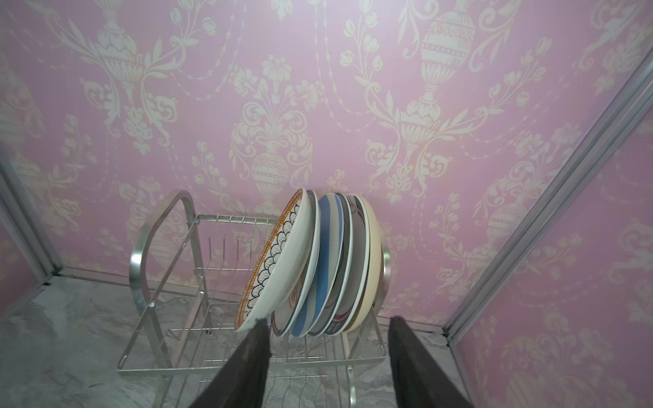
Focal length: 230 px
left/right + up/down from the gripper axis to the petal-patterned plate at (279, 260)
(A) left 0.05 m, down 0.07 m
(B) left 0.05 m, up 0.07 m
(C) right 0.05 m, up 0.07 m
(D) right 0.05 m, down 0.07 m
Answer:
A
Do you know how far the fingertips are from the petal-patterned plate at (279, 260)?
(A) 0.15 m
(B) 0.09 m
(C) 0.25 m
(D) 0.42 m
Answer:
A
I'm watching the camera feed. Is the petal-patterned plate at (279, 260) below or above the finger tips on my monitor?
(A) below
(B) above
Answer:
B
